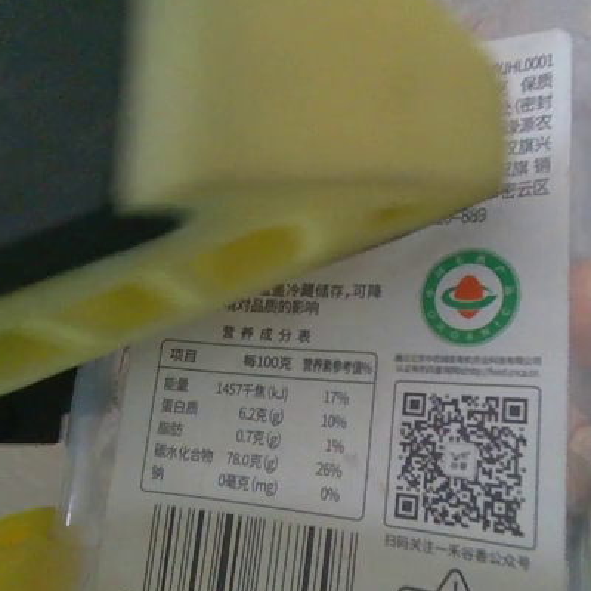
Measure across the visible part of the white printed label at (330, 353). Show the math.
Real span: about 5.4 cm
Edge pixels: (132, 351), (566, 356)
Span in the image = sqrt((566 - 132)^2 + (356 - 351)^2) = 434 px
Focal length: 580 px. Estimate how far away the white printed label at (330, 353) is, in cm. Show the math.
Depth = focal length * real span / span in the image = 580 * 5.4 / 434 = 7.2 cm
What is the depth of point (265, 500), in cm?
6.8
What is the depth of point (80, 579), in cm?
7.2
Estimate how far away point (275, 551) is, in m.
0.067
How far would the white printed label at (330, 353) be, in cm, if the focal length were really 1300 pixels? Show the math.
Depth = focal length * real span / span in the image = 1300 * 5.4 / 434 = 16.2 cm
